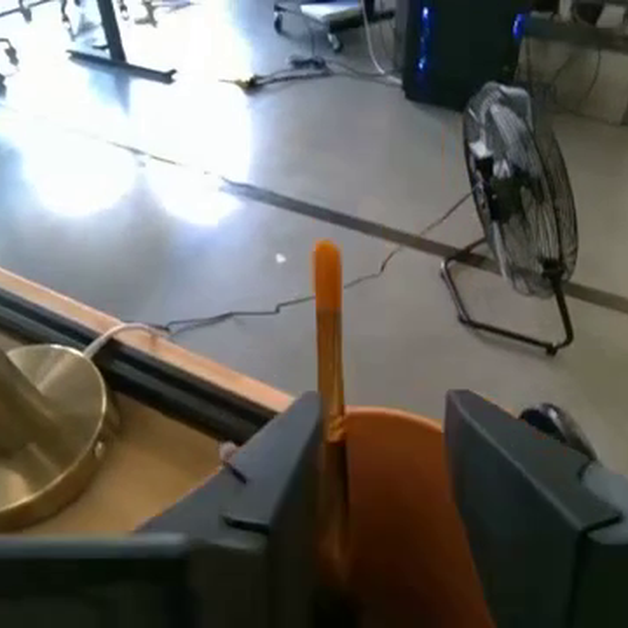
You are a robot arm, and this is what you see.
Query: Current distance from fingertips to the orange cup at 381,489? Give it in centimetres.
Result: 7.9cm
